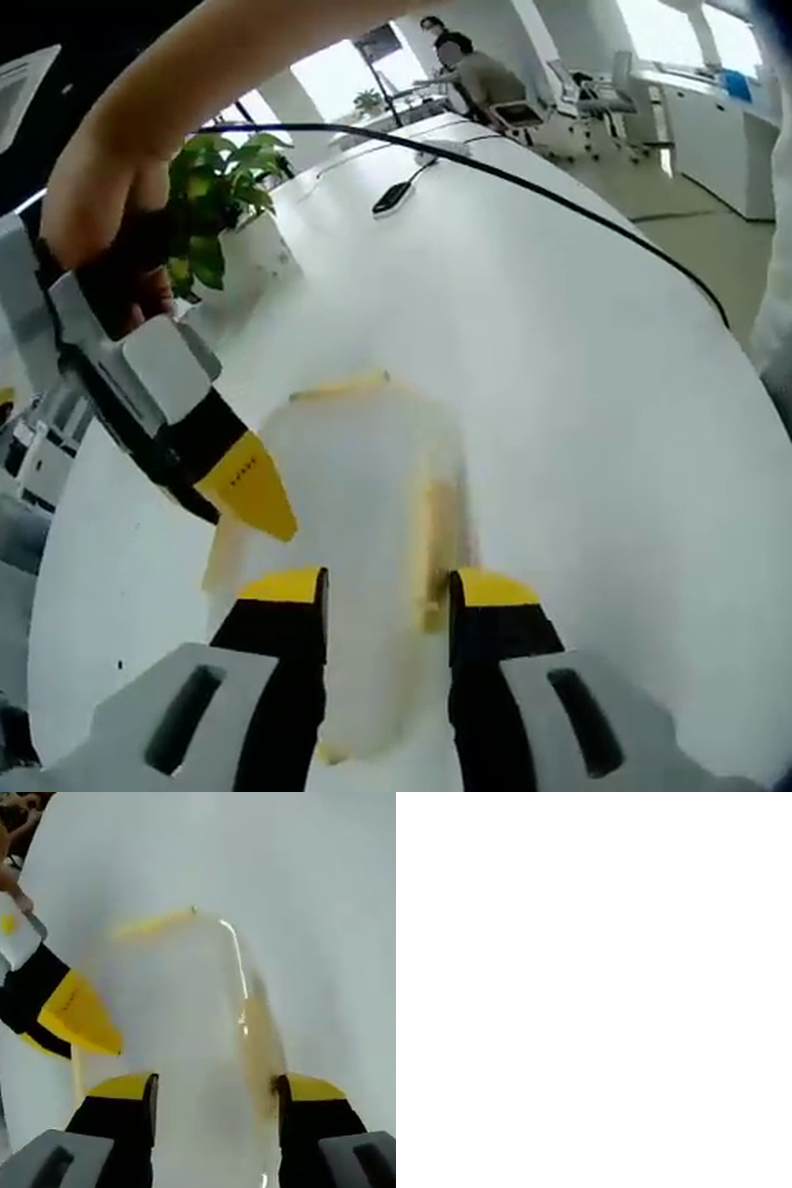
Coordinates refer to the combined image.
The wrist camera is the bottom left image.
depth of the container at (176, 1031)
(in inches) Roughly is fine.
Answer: Around 8 inches
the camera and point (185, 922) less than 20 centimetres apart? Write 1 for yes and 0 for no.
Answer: 0
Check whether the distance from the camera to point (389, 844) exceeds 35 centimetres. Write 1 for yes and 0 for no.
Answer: 0
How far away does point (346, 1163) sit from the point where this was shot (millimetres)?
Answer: Around 49 millimetres
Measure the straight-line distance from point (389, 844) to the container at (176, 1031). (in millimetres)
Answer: Around 280 millimetres
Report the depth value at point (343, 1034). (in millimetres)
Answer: Around 175 millimetres
